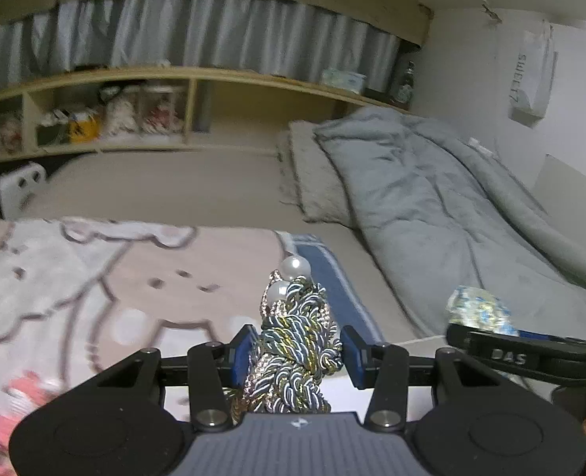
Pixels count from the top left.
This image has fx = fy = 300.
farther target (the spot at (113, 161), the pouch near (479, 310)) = spot at (113, 161)
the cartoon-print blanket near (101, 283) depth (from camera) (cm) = 39.9
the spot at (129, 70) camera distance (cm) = 78.6
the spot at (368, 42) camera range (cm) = 119.3
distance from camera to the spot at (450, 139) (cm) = 79.1
